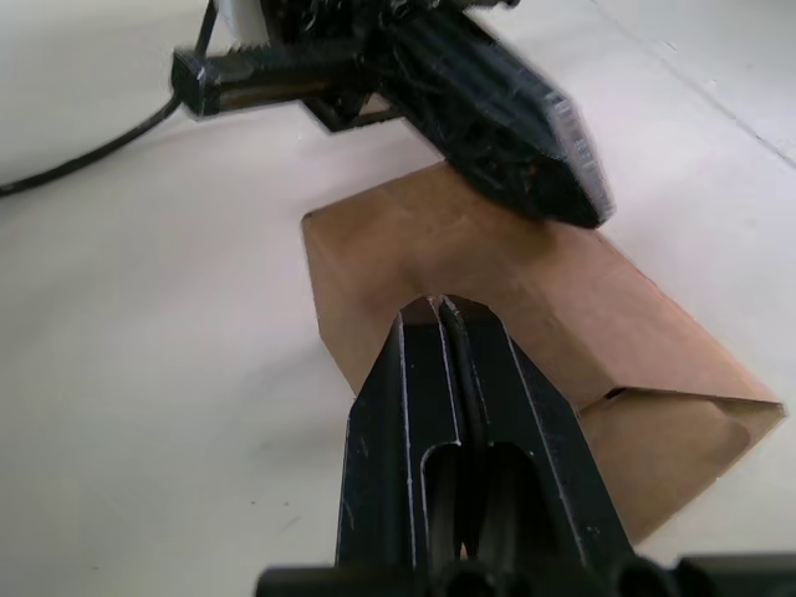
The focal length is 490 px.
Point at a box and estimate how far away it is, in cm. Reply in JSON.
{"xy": [673, 411], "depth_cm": 9.8}
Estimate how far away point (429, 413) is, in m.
0.063
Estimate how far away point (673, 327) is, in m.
0.112
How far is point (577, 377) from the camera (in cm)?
9.9
